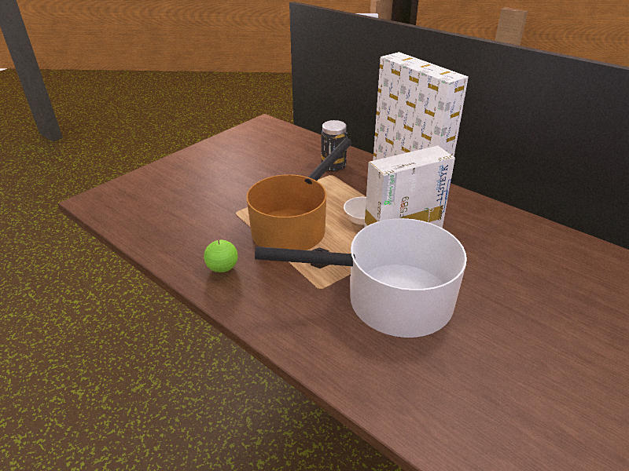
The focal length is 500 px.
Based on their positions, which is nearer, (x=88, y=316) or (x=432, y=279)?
(x=432, y=279)

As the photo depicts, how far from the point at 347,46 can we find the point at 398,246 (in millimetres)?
759

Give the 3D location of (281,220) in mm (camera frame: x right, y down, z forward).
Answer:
(-67, -29, 1000)

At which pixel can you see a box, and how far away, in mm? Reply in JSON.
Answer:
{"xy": [410, 186], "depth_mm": 933}

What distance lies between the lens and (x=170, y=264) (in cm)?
103.0

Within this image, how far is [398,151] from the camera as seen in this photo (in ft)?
3.633

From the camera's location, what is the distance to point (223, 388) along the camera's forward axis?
5.850 ft

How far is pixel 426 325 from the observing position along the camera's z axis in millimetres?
855

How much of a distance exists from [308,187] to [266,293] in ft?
0.945

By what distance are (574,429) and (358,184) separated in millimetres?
736

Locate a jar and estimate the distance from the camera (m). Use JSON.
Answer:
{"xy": [331, 140], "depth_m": 1.272}

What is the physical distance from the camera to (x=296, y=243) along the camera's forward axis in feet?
3.411

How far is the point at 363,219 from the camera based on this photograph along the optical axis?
1097 millimetres

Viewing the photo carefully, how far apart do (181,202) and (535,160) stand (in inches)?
34.96

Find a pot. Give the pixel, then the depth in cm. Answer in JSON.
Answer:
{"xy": [399, 265], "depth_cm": 101.6}

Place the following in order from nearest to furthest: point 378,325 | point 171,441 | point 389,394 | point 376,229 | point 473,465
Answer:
point 473,465
point 389,394
point 378,325
point 376,229
point 171,441

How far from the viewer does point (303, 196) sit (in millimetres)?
1151

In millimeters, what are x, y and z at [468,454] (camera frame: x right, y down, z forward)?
(214, 306, 697)

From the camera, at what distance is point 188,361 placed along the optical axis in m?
1.879

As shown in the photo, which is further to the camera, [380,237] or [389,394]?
[380,237]
